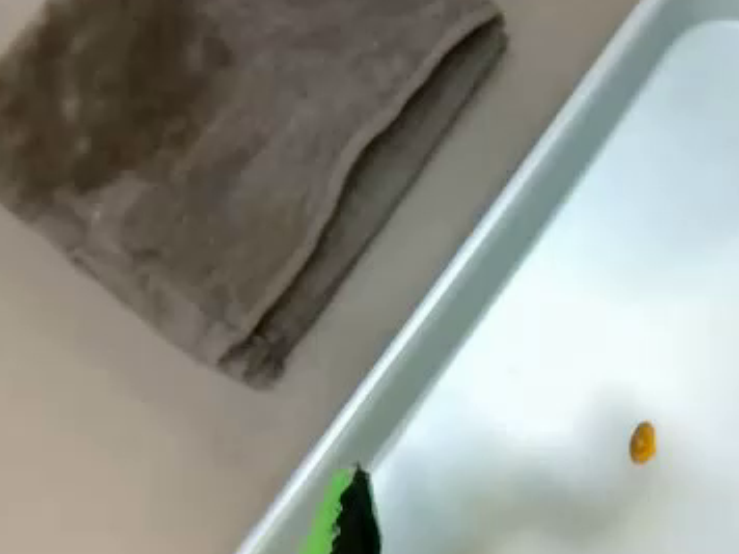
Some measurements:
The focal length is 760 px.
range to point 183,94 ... 25.3 centimeters
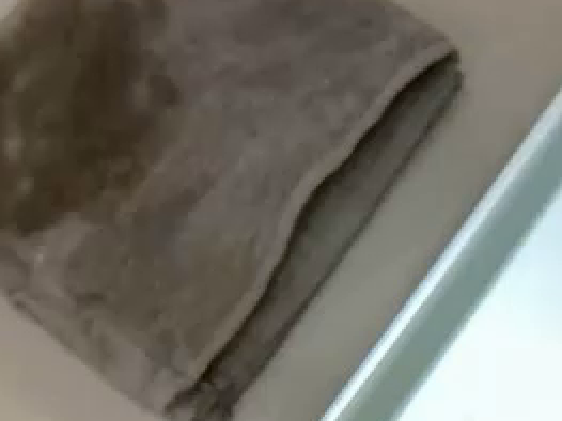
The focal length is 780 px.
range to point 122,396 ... 24.9 centimeters
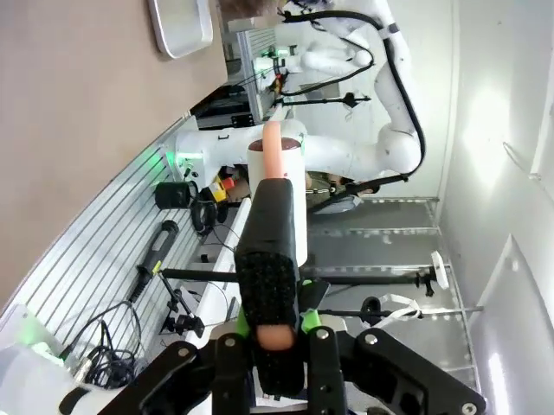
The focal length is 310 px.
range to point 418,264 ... 342.2 centimeters
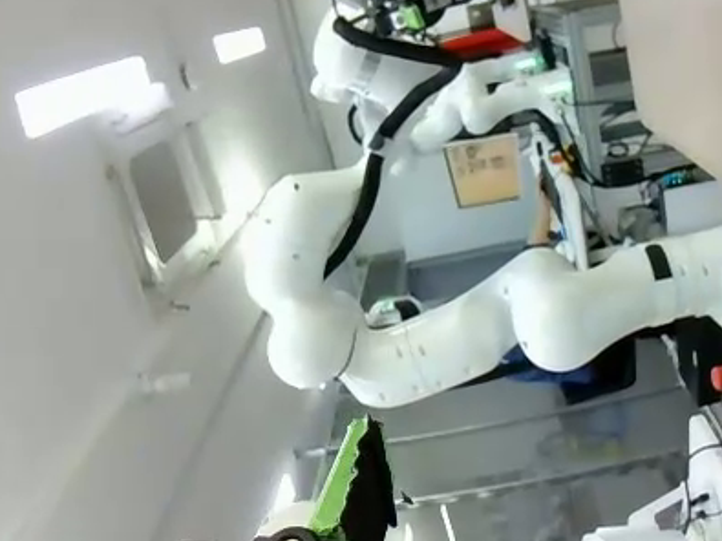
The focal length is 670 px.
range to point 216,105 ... 390.4 centimeters
